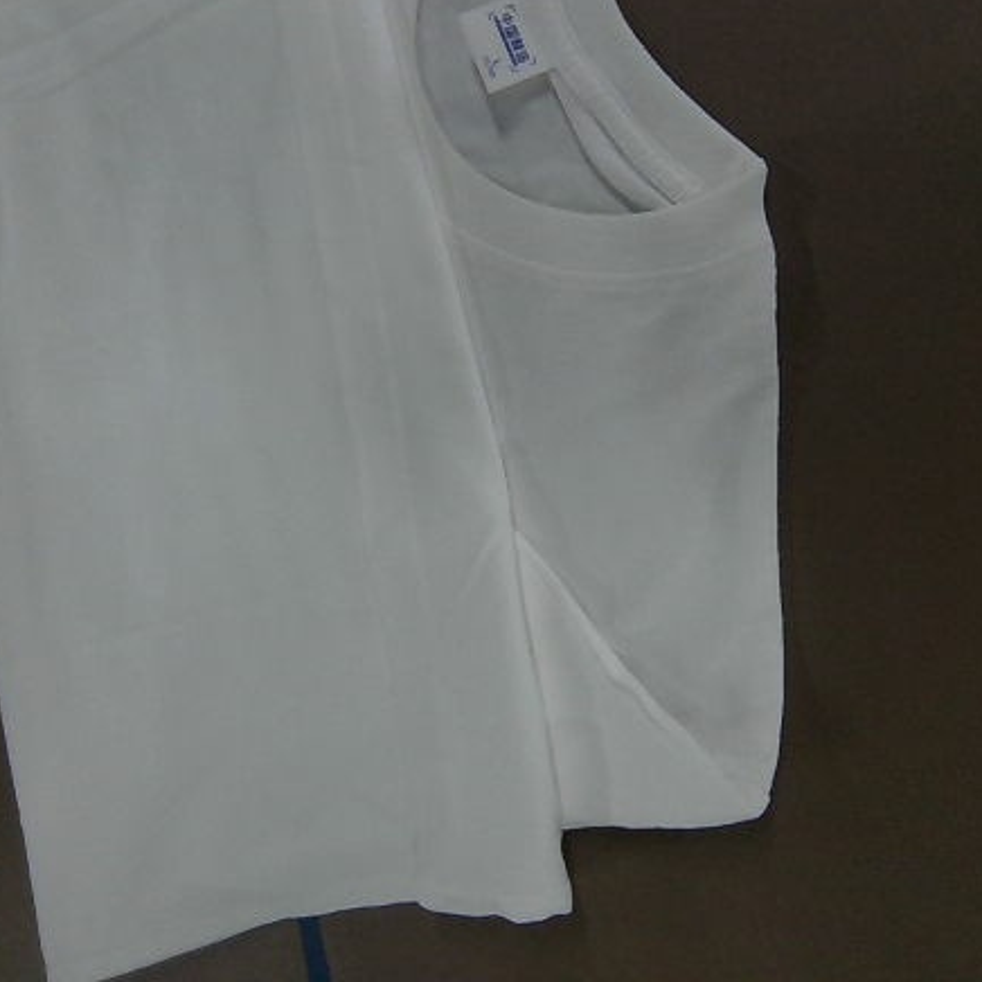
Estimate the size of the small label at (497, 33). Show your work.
Real size ~ 3.0 cm
Edge pixels: (486, 6), (519, 82)
Apparent size = sqrt((519 - 486)**2 + (82 - 6)**2) = 83 px
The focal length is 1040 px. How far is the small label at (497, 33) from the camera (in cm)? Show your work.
Distance from the camera = focal length * real size / apparent size = 1040 * 3.0 / 83 = 37.6 cm
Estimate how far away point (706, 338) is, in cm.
33.3
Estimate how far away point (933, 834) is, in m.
0.314
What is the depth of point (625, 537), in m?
0.345
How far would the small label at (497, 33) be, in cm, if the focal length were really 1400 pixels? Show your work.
Distance from the camera = focal length * real size / apparent size = 1400 * 3.0 / 83 = 50.6 cm
